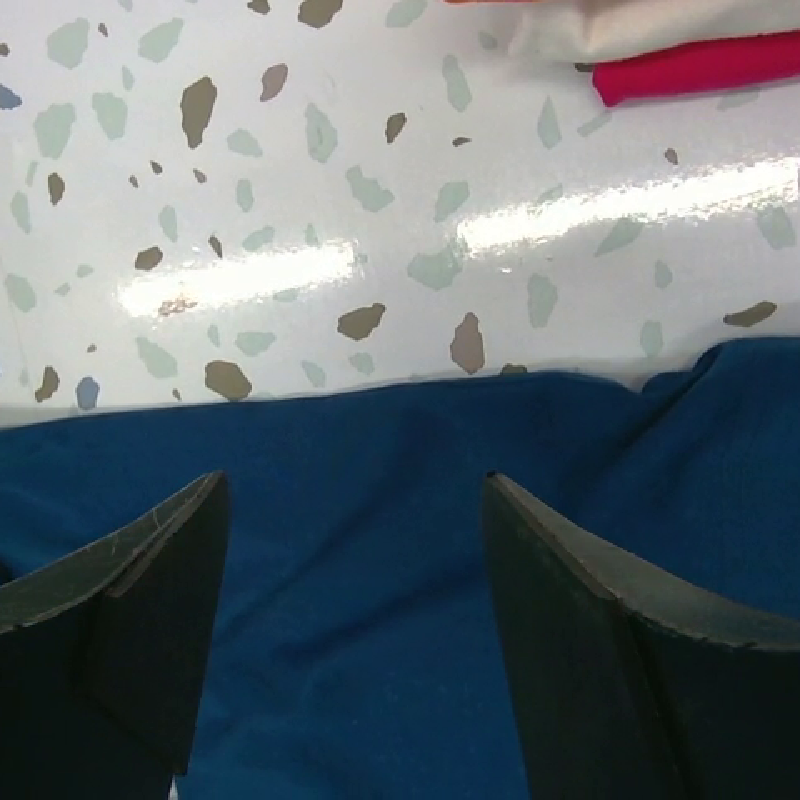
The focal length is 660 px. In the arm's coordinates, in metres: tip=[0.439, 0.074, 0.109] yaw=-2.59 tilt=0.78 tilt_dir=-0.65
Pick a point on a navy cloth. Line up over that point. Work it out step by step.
Navy cloth: at (357, 684)
Where the gripper would land: (439, 421)
Error right in the picture ≈ -0.032 m
Error up in the picture ≈ -0.111 m
Picture right, in the arm's axes = (cos(yaw), sin(yaw)) = (cos(-2.59), sin(-2.59)) = (-0.852, -0.524)
Picture up, in the arm's axes = (-sin(yaw), cos(yaw)) = (0.524, -0.852)
Move = error right · picture right + error up · picture up = -0.032 · (-0.852, -0.524) + (-0.111) · (0.524, -0.852) = (-0.031, 0.111) m
Goal = tip + move = (0.439, 0.074) + (-0.031, 0.111) = (0.408, 0.185) m
Distance to move = √((-0.031)² + 0.111²) = 0.115 m
Lined up already (within 0.02 m)? 0.115 ≥ 0.02, so no
